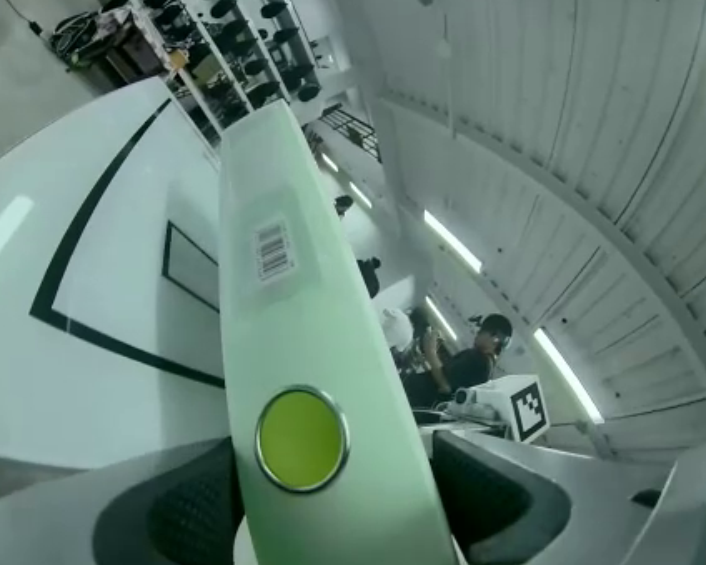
camera range to the spot at (430, 165) ... 3.6 m
the spot at (440, 174) camera distance ... 3.5 m
camera-to-spot at (207, 130) distance ... 2.9 m
the spot at (207, 130) to the spot at (430, 165) dist ... 3.2 m
more distant of the spot at (500, 137) / the spot at (556, 439) ... the spot at (556, 439)
